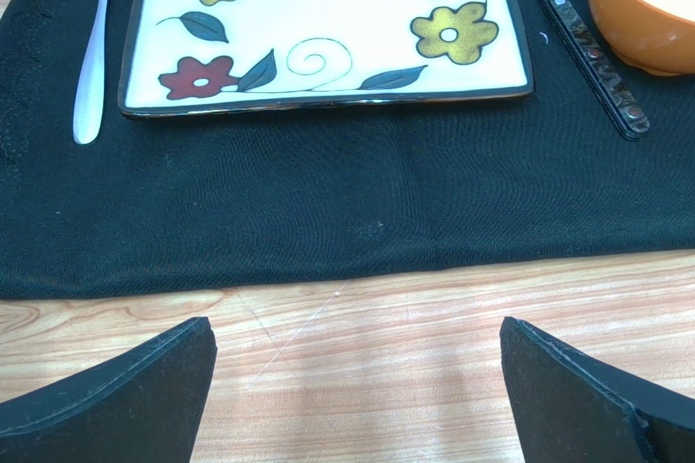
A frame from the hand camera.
The flowered plate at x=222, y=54 sits 20.0 cm from the gripper's fingertips.
The TCP must translate sideways to align with the black cloth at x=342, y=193, by 0.7 cm left.
